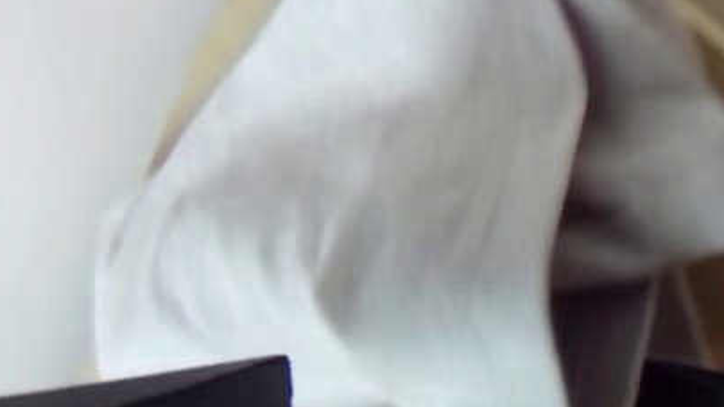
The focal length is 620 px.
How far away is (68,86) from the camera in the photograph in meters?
0.341

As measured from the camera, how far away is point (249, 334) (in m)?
0.178

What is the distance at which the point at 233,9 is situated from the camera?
0.297m

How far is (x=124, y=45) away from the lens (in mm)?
342

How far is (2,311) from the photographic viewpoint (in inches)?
16.90

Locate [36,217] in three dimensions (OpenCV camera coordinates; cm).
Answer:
(-23.1, 0.9, 39.1)

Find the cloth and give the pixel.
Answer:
(380,205)

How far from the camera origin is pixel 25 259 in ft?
1.340

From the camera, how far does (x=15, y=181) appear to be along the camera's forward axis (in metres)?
0.365

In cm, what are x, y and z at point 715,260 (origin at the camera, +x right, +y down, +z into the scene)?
(7.0, 1.1, 10.8)

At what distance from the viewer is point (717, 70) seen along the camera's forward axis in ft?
0.370

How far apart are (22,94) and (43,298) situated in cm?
18.4
